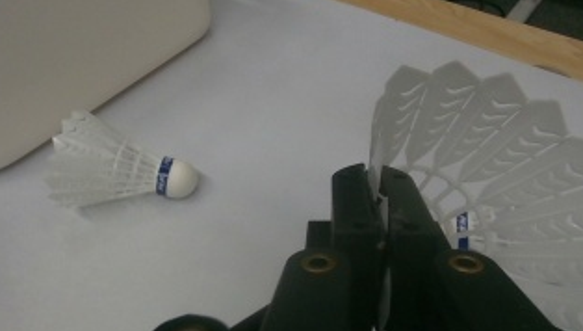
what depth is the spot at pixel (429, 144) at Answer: Close to 15.6 centimetres.
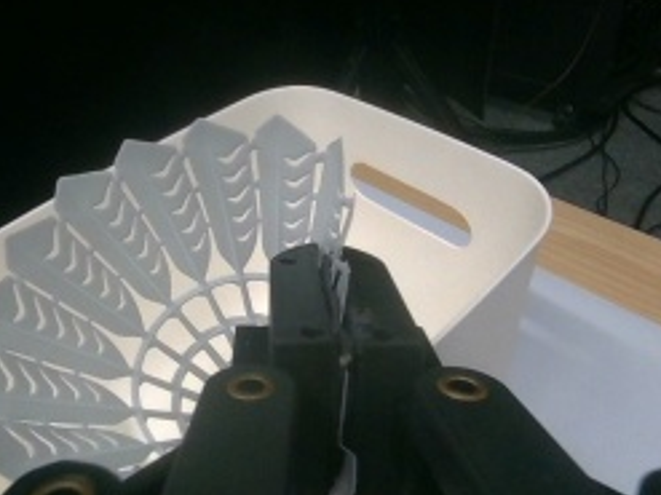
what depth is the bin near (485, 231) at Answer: Close to 28.9 centimetres.
